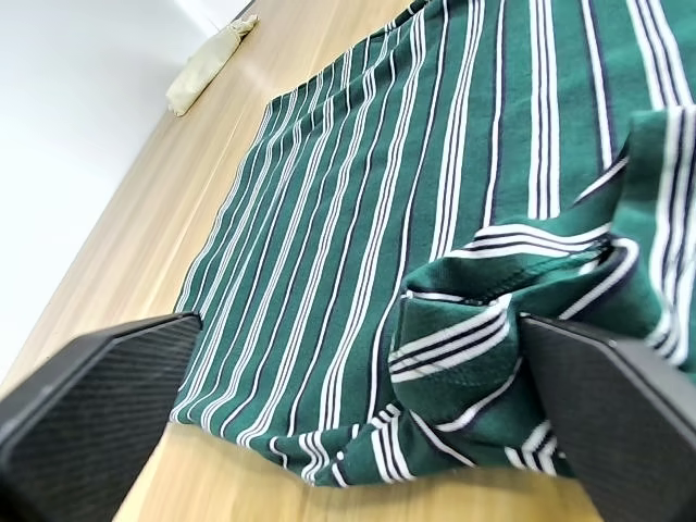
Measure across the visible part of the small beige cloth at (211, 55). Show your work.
Physical size: about 20.1 cm
Endpoints: (169, 108), (241, 20)
Size in the image = sqrt((241 - 169)^2 + (108 - 20)^2) = 114 px
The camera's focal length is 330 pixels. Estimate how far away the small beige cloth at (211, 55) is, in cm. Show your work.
Distance = focal length * physical size / size in the image = 330 * 20.1 / 114 = 58.2 cm
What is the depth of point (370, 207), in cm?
18.4
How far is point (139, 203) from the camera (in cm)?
50.0
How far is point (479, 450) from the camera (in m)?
0.10
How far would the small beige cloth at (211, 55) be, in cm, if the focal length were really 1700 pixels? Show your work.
Distance = focal length * physical size / size in the image = 1700 * 20.1 / 114 = 299.7 cm
